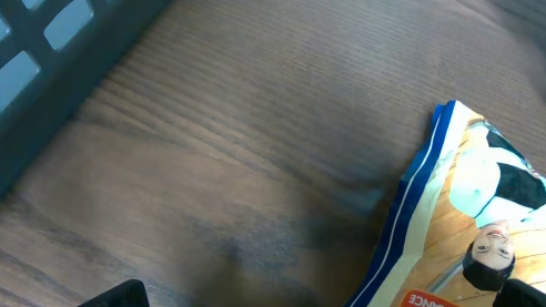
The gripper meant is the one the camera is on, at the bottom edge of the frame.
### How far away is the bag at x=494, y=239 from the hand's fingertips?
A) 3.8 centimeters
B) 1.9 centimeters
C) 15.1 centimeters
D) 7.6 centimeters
D

